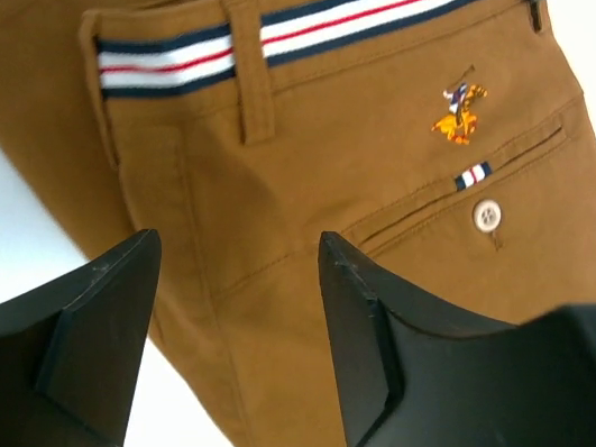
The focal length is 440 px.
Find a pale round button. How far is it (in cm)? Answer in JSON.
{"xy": [487, 212], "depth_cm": 20.4}
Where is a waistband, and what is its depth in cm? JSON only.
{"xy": [394, 0], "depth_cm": 16.7}
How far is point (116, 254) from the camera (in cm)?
11.9
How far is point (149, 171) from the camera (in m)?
0.15
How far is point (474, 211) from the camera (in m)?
0.20
